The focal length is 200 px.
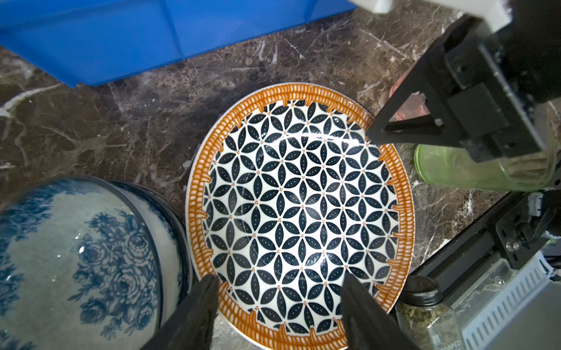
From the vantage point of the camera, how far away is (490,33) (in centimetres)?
9.9

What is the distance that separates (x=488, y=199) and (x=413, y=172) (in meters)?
0.137

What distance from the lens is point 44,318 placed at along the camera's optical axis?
12.0 cm

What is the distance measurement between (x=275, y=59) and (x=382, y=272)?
245 mm

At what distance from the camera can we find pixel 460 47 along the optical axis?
94 mm

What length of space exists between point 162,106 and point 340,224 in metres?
0.217

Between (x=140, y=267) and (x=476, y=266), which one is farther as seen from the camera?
(x=476, y=266)

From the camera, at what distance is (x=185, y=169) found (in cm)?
20.3

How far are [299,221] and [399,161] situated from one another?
11.8 centimetres

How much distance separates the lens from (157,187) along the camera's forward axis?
0.196 meters

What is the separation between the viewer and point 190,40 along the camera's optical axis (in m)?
0.189

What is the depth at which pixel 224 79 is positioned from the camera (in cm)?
22.1

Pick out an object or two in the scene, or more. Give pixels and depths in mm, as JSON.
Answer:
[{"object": "blue-white floral bowl", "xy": [85, 257], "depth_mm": 141}, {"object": "black-white geometric plate", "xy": [300, 206], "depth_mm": 197}]

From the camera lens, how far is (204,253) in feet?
0.500

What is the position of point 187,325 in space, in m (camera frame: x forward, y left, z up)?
(0.066, 0.030, -0.047)

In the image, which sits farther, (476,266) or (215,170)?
(476,266)

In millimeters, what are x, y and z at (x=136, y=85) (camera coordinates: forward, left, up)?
(200, 144, 86)

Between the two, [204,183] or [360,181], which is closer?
[204,183]
